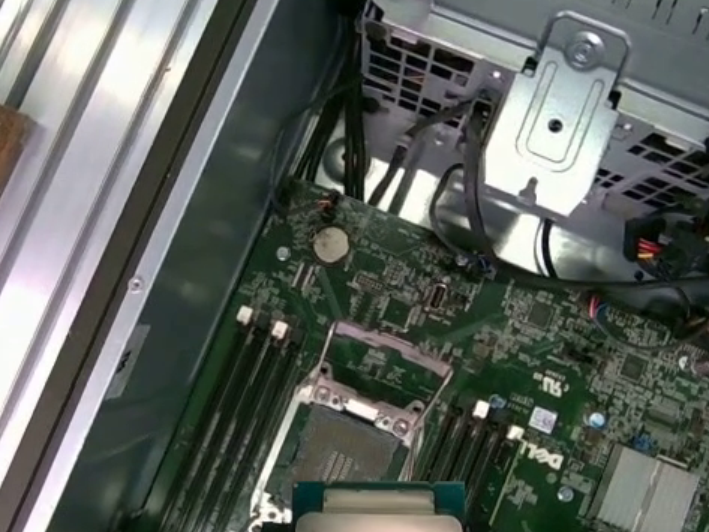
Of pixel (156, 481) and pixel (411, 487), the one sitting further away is pixel (156, 481).
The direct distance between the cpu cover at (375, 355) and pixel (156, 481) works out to 0.140 m.
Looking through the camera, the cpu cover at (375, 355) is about 0.329 m away.
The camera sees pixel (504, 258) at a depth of 0.350 m.
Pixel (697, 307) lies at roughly 0.331 m from the camera.
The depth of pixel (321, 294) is 0.334 m.
